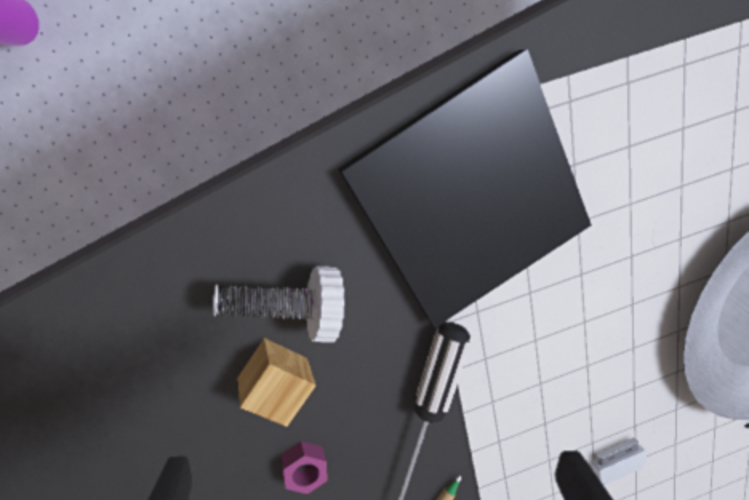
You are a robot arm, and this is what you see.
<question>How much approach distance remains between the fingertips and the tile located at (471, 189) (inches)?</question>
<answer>6.4 in</answer>
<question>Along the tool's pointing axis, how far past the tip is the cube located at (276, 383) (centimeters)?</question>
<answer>11.1 cm</answer>
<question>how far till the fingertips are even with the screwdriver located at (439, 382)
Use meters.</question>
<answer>0.136 m</answer>
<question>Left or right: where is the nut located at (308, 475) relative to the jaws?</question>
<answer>left</answer>
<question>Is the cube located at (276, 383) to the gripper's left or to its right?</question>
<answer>left</answer>
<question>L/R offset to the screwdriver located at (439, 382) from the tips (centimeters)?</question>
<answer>right by 5.1 cm</answer>
